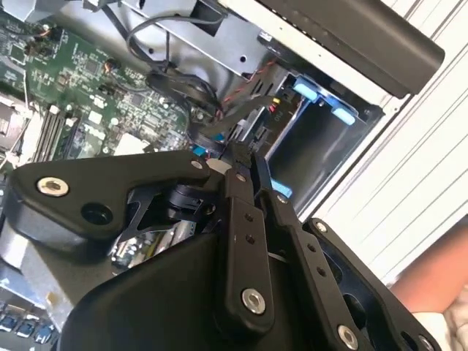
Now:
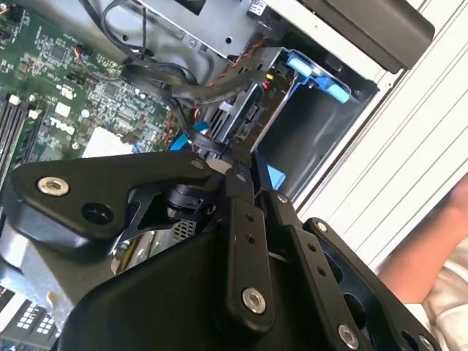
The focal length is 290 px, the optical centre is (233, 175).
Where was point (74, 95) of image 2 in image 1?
[105, 104]
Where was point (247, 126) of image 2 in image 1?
[256, 144]
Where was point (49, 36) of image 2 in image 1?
[84, 51]
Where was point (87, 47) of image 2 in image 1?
[116, 61]
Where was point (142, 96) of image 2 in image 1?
[166, 105]
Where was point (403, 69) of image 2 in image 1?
[410, 95]
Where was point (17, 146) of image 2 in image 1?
[56, 150]
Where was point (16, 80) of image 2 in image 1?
[56, 92]
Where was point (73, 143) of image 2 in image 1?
[104, 148]
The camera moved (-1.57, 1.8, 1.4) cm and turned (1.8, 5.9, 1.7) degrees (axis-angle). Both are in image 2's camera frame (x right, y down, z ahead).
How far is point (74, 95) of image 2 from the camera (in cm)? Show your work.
Same point in image 1: (105, 104)
Lens distortion: small
With the camera's turn undone = (105, 104) rotated by (-1.8, -5.9, -1.7) degrees = (67, 115)
Shift in y = 115 - 95 = 20 px
Pixels from centre = 115 - 175 = -60 px
Depth = (focal length * move down - pixels from centre * move ahead) / shift = (290 * 1.8 - (-60) * 1.4) / 20 = (522 - (-84)) / 20 = 606 / 20 = 30.3 cm
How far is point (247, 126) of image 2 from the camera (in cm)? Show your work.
Same point in image 1: (256, 144)
Lens distortion: small
With the camera's turn undone = (256, 144) rotated by (-1.8, -5.9, -1.7) degrees = (225, 153)
Shift in y = 153 - 126 = 27 px
Pixels from centre = 153 - 175 = -22 px
Depth = (focal length * move down - pixels from centre * move ahead) / shift = (290 * 1.8 - (-22) * 1.4) / 27 = (522 - (-30.8)) / 27 = 552.8 / 27 = 20.5 cm
